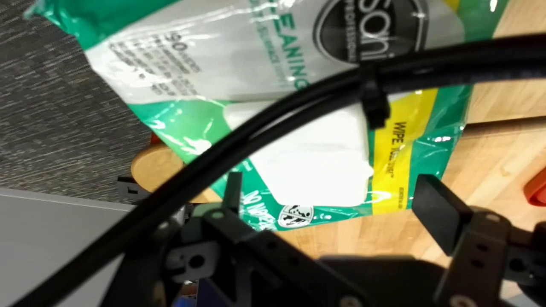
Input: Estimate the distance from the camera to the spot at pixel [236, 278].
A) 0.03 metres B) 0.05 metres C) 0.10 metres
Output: C) 0.10 metres
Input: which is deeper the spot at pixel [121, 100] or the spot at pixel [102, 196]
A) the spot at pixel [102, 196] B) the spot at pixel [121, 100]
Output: A) the spot at pixel [102, 196]
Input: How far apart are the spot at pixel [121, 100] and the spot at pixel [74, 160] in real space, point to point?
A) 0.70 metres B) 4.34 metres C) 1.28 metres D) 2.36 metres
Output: A) 0.70 metres
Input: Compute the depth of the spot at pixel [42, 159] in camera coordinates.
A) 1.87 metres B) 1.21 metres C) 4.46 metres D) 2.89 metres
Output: A) 1.87 metres
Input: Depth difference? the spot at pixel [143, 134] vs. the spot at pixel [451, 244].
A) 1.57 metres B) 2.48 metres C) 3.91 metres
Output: A) 1.57 metres
